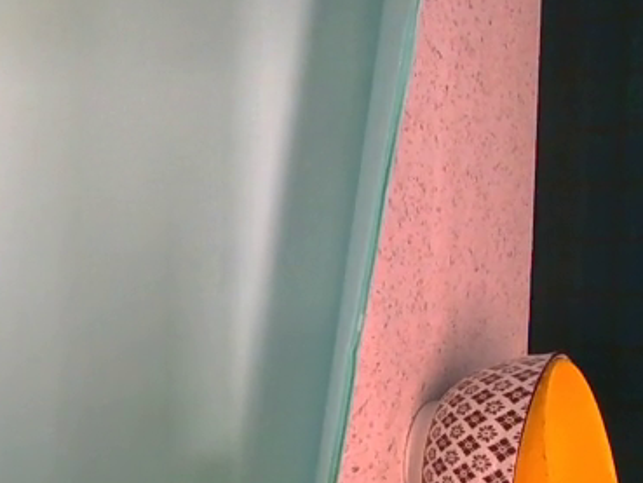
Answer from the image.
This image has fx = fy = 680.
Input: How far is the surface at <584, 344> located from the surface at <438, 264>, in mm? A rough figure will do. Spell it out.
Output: One hundred eighty-eight millimetres
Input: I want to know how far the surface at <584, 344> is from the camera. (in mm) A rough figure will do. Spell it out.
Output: Four hundred seventy-five millimetres
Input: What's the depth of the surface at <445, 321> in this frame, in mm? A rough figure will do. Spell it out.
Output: Three hundred fifty-six millimetres
